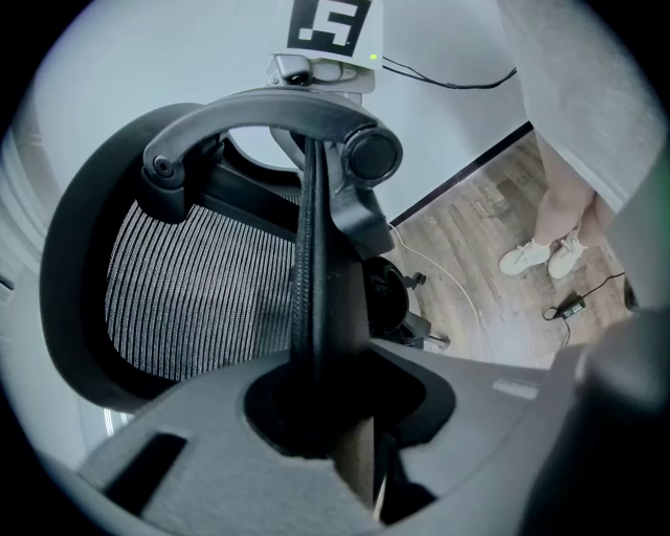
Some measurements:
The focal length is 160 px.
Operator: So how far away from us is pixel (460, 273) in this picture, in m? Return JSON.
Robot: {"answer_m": 0.784}
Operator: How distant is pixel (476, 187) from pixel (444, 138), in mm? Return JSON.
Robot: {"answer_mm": 368}
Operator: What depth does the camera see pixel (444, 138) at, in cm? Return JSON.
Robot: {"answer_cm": 63.0}
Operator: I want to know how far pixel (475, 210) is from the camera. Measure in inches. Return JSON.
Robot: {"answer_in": 29.2}
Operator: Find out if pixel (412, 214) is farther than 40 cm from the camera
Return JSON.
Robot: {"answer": true}
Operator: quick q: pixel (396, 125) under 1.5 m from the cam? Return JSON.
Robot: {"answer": true}
